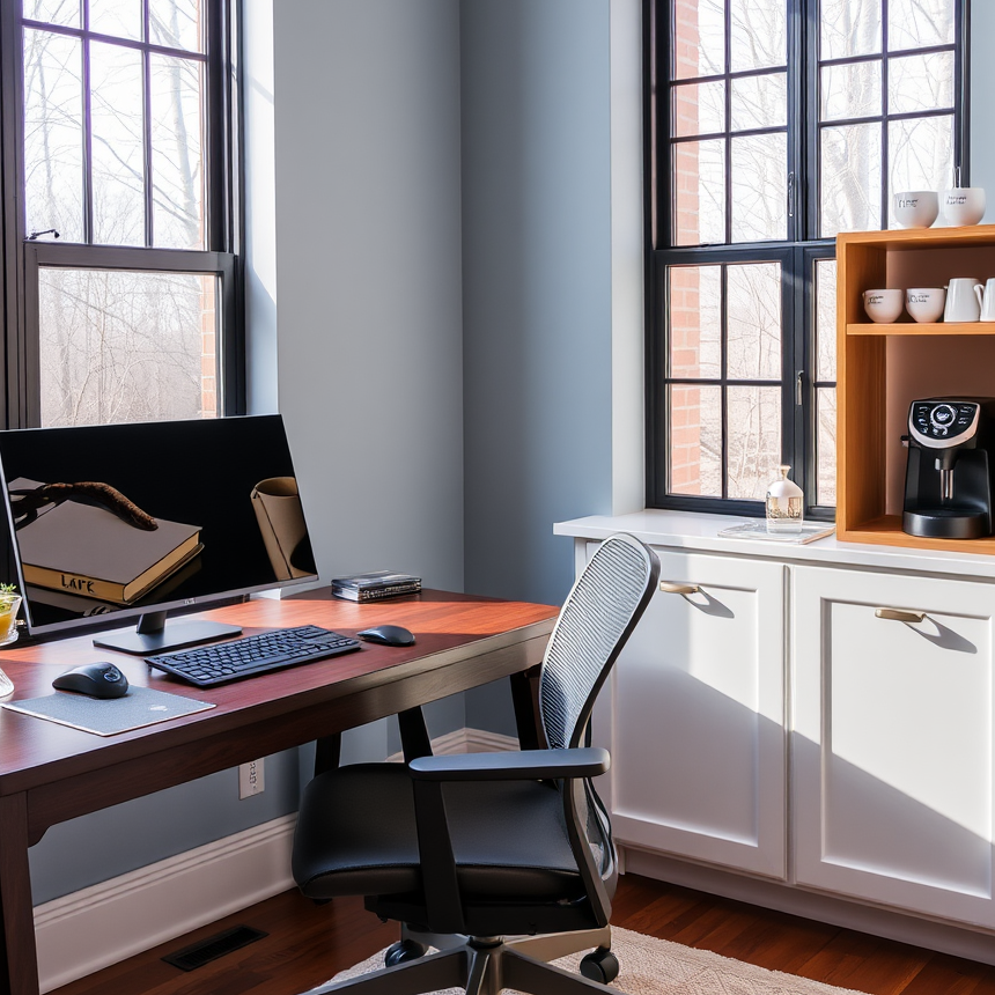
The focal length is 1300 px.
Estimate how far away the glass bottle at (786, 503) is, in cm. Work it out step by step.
Edges: (784, 464), (784, 534)
Real span ≈ 16.3 cm
Span in the image = 534 - 464 = 70 px
Distance = focal length · real span / span in the image = 1300 · 16.3 / 70 = 302.7 cm
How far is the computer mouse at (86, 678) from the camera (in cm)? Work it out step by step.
Edges: (53, 680), (127, 680)
Real span ≈ 11.7 cm
Span in the image = 127 - 53 = 74 px
Distance = focal length · real span / span in the image = 1300 · 11.7 / 74 = 205.5 cm
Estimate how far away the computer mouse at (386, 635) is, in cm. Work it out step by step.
Edges: (357, 633), (415, 637)
Real span ≈ 10.7 cm
Span in the image = √((415 - 357)² + (637 - 633)²) = 58 px
Distance = focal length · real span / span in the image = 1300 · 10.7 / 58 = 239.8 cm
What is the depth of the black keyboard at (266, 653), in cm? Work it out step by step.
Edges: (145, 660), (362, 646)
Real span ≈ 37.3 cm
Span in the image = √((362 - 145)² + (660 - 646)²) = 217 px
Distance = focal length · real span / span in the image = 1300 · 37.3 / 217 = 223.5 cm
